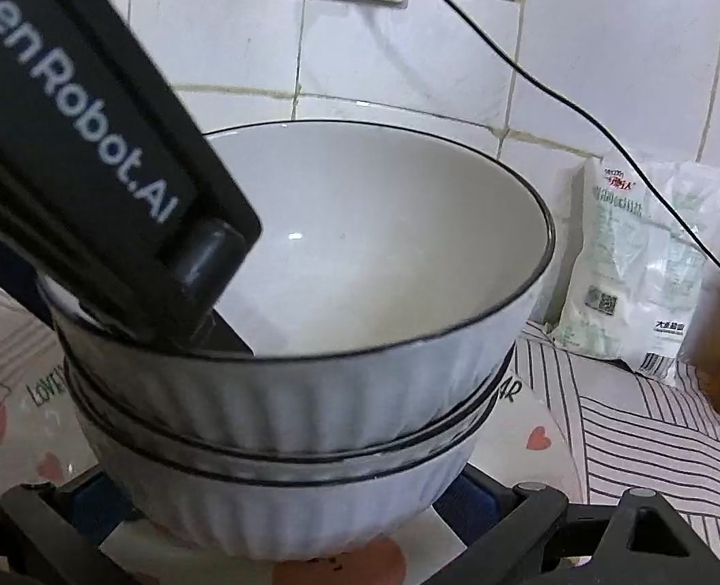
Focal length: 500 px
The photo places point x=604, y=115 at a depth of 30.8 cm.
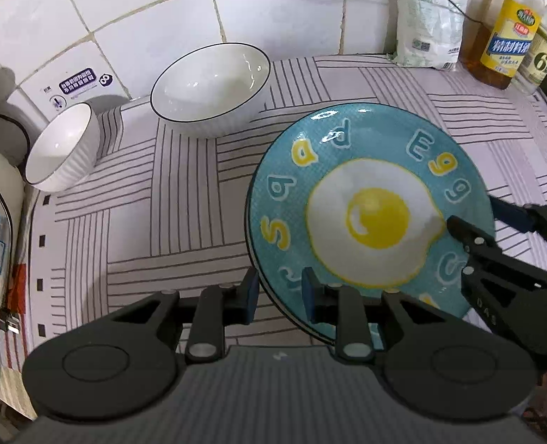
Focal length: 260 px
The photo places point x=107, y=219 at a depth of 23.9 cm.
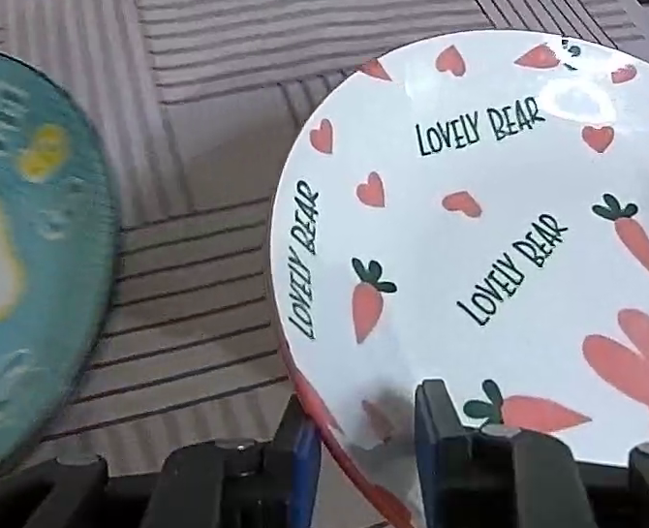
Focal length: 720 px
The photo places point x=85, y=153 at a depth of 25.1 cm.
